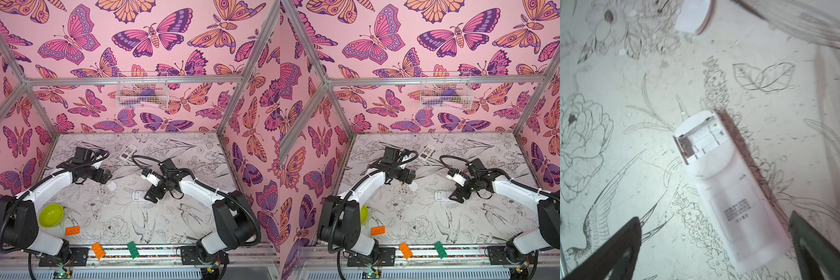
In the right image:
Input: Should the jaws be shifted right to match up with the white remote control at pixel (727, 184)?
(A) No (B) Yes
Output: (B) Yes
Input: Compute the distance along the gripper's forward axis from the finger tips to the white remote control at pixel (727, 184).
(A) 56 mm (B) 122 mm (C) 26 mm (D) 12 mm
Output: (A) 56 mm
